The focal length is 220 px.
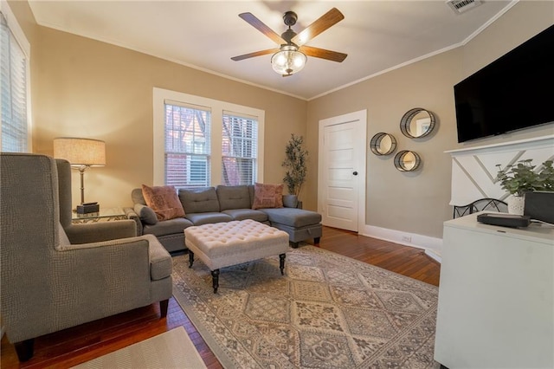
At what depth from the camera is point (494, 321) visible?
104 centimetres

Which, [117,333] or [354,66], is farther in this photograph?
[354,66]

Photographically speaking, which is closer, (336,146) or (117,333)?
(117,333)

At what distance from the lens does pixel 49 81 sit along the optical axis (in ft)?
8.83

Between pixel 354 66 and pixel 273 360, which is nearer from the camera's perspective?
pixel 273 360

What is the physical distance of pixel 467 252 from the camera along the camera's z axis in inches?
44.8

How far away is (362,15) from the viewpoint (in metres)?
2.41

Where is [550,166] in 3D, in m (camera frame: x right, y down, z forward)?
(1.49, -0.10, 1.21)

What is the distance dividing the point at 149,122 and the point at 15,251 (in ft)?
8.71

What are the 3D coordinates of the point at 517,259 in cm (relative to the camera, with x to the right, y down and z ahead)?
(107, 33, 99)

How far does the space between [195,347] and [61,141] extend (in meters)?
2.53

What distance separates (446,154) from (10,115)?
483cm

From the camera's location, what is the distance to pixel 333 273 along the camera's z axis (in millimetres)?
2428

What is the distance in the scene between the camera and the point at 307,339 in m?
1.44

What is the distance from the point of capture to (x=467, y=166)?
8.68 feet

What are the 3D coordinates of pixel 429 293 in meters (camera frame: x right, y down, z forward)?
(1.39, 0.99, 2.03)

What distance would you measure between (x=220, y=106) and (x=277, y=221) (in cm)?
230

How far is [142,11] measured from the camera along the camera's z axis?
96.4 inches

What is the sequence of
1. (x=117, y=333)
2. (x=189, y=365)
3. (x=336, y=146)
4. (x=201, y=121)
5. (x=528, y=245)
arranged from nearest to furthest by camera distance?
1. (x=528, y=245)
2. (x=189, y=365)
3. (x=117, y=333)
4. (x=201, y=121)
5. (x=336, y=146)

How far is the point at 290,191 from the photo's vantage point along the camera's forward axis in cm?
500

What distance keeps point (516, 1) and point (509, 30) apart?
0.80 ft

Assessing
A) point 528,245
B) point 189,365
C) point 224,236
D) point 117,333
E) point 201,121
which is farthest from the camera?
point 201,121

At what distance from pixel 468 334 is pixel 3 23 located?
3747 millimetres
